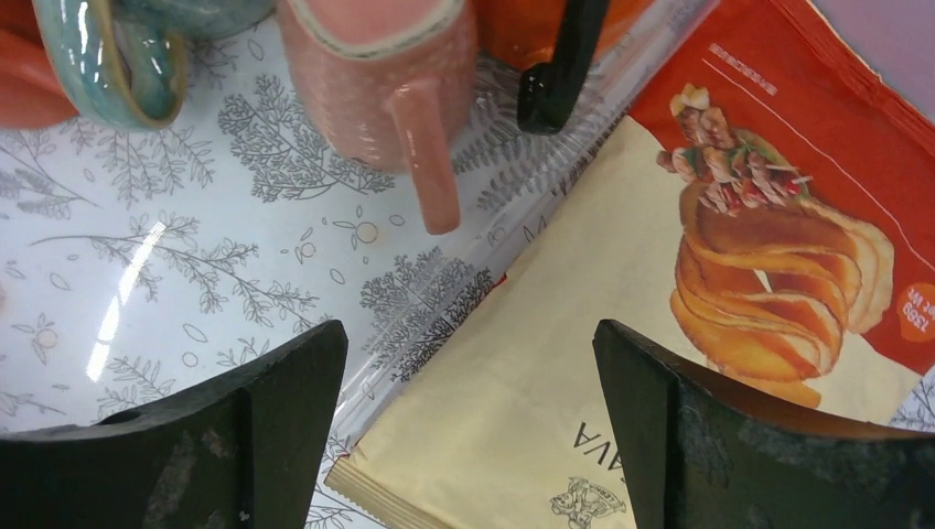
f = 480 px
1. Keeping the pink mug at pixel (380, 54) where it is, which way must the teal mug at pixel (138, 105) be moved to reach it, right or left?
right
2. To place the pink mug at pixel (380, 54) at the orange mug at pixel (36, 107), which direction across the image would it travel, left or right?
left
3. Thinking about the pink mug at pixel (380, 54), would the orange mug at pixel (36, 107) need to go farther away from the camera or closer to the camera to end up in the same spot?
closer
